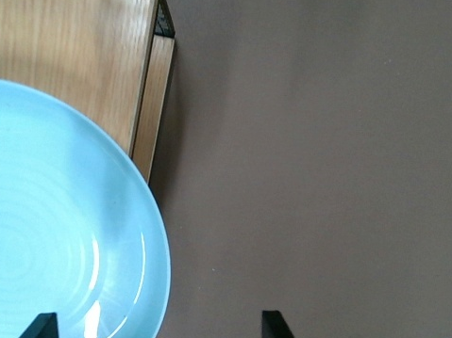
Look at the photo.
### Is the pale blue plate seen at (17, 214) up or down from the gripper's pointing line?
You'd move up.

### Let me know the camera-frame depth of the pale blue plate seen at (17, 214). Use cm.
Depth: 19 cm.

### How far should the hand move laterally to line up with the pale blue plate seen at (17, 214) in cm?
Something like 8 cm left.

